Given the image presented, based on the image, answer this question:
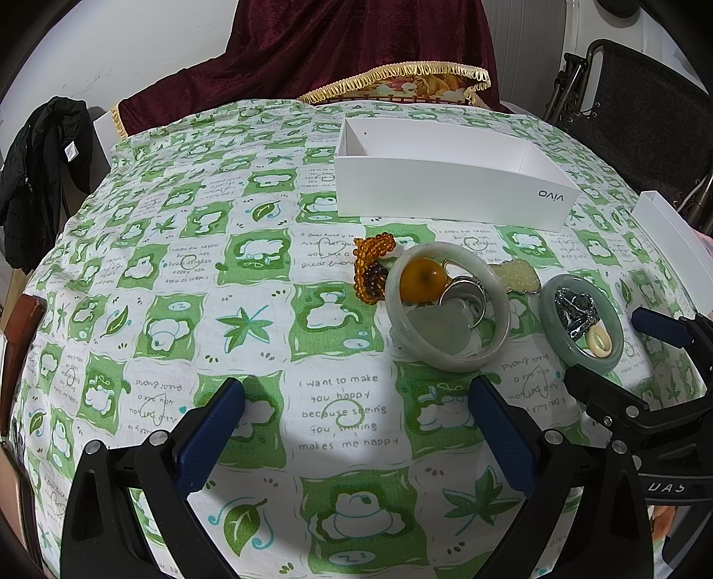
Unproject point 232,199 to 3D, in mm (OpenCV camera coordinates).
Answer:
(-103, -85, 198)

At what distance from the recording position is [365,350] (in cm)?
12.4

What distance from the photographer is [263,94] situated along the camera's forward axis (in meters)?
0.348

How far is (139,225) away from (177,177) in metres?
0.087

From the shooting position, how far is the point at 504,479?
8.3cm

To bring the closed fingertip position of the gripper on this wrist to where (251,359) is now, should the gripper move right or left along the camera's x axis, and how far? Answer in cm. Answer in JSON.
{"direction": "left", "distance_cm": 4.9}

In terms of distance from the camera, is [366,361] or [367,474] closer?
[367,474]

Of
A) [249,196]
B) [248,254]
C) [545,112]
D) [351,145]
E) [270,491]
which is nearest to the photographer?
[270,491]

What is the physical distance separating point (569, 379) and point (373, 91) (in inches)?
20.67

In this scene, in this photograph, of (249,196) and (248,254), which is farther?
(249,196)

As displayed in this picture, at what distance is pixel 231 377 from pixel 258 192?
0.512 feet

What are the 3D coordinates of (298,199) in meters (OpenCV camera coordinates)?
(-0.045, -0.079, 0.196)

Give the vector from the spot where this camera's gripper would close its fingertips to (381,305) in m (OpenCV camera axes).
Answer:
(0.012, -0.033, 0.008)

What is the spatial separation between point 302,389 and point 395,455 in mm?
48

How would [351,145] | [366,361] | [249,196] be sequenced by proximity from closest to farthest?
[366,361] → [249,196] → [351,145]

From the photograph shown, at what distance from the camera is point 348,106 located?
1.179 ft

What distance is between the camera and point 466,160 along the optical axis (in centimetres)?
22.6

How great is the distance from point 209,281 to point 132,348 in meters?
0.064

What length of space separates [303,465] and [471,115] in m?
0.521

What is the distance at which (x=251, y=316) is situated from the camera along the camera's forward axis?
133 mm

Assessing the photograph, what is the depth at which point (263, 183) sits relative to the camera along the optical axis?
0.212 m

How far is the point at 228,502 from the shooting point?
0.078 metres

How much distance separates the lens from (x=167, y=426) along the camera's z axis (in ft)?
0.313

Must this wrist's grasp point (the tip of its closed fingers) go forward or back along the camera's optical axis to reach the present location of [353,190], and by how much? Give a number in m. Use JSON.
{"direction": "forward", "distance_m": 0.036}

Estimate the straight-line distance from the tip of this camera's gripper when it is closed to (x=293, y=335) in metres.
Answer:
0.036

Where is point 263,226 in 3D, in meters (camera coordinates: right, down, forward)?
(-0.064, -0.052, 0.174)

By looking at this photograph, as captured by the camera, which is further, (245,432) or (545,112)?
(545,112)
